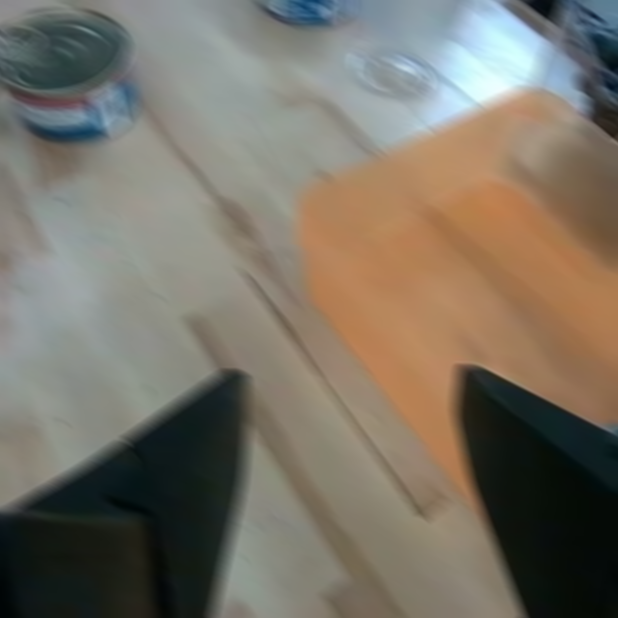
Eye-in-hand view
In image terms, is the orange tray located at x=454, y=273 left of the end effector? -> No.
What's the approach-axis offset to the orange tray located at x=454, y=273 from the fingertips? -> About 0.230 m.
